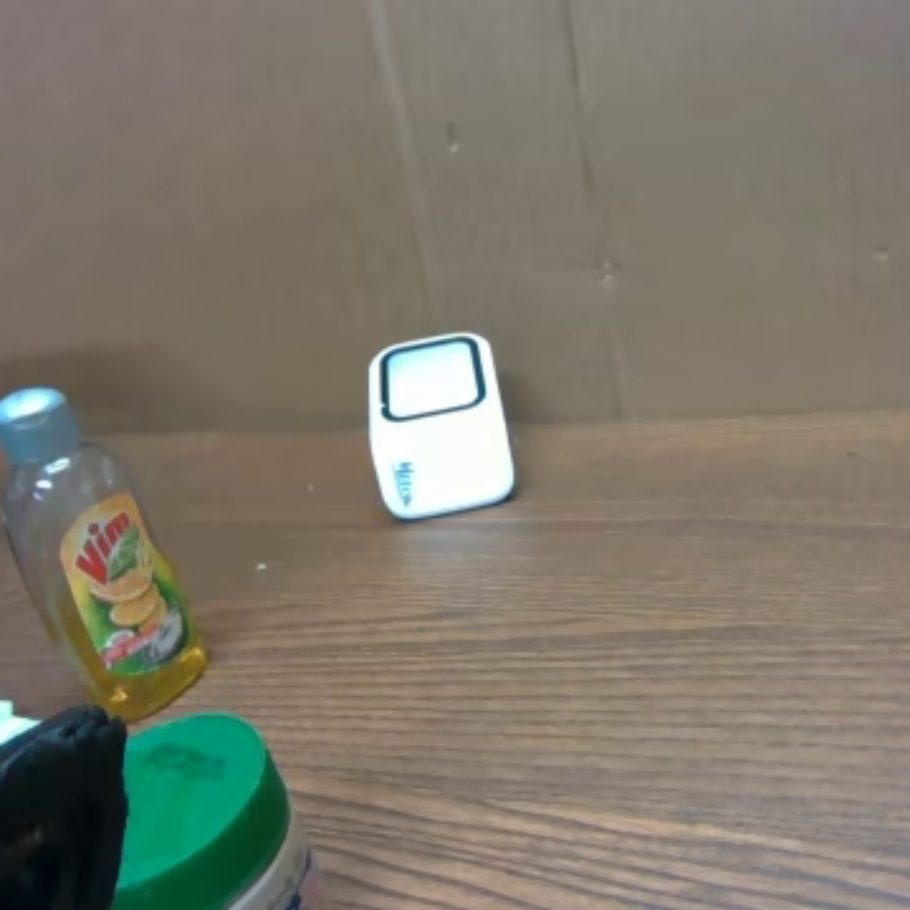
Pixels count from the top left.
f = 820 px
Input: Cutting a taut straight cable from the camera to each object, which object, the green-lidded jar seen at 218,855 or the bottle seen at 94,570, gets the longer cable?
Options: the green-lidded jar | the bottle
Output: the bottle
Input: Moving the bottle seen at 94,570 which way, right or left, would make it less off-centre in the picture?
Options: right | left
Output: right
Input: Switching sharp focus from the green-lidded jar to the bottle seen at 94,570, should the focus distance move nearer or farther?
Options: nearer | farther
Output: farther
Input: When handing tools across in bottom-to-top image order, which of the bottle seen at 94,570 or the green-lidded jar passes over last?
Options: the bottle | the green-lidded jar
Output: the bottle
